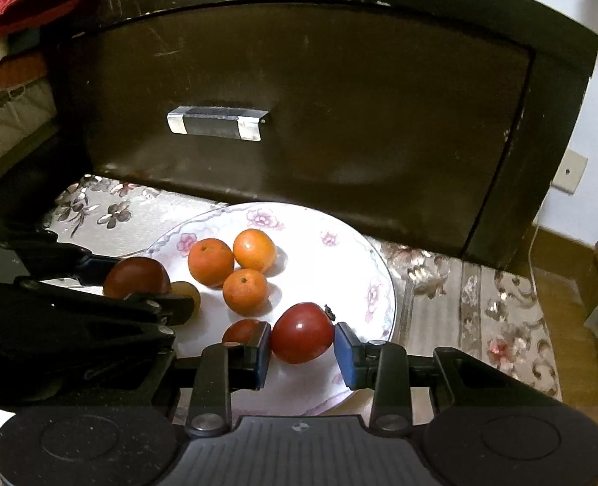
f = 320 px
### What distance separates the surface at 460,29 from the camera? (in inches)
5.6

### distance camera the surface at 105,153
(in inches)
12.6

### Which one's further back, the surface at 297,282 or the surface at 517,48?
surface at 297,282

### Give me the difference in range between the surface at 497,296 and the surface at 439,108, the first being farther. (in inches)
1.5

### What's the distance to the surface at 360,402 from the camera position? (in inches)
6.6

